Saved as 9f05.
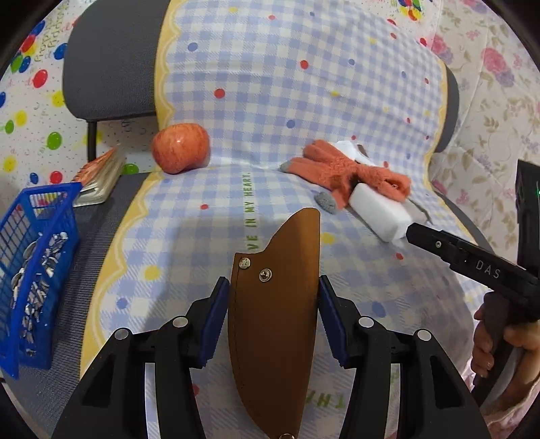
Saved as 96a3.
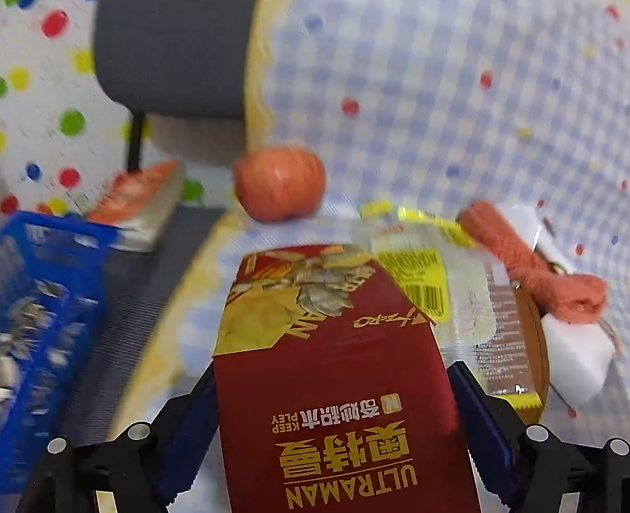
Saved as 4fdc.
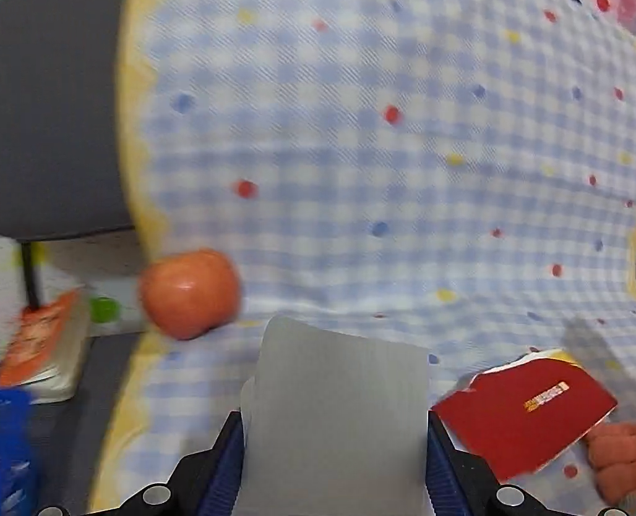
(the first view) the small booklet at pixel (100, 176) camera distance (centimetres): 18.7
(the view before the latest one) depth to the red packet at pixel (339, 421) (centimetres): 8.9
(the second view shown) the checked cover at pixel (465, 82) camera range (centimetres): 23.5
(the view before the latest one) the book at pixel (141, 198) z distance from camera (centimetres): 24.4
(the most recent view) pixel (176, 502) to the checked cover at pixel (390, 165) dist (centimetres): 28.6
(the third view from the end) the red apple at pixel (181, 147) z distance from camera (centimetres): 22.9
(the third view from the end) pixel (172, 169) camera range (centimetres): 24.6
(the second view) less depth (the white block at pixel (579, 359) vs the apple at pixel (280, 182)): white block
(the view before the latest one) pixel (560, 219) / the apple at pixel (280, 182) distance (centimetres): 33.3
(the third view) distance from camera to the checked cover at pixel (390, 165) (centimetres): 30.5
